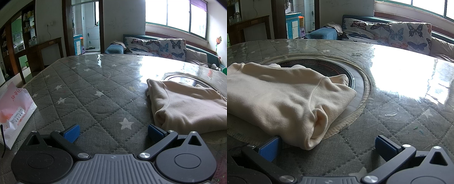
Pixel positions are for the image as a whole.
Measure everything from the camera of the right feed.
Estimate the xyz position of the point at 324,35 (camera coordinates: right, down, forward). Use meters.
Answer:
(-0.145, -0.538, 1.284)

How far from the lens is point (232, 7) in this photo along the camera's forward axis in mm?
2050

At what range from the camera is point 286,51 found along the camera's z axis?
428mm

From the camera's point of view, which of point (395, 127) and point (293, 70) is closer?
point (395, 127)

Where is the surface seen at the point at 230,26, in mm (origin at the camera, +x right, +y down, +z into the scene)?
(-1529, -996, 1434)

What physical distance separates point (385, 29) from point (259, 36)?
2097mm

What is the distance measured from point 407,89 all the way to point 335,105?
161 millimetres

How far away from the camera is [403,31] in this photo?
1517 mm

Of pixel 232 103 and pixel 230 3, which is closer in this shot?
pixel 232 103

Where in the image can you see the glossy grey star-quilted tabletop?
(405,77)

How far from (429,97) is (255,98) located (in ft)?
0.989

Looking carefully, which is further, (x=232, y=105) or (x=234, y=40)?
(x=234, y=40)

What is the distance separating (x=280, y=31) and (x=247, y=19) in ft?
2.577

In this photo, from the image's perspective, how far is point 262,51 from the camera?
1.484 ft

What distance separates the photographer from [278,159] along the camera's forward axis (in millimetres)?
130

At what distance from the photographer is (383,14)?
1.833 meters

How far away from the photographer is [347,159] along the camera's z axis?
0.137 meters

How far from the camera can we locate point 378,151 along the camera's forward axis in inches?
5.18
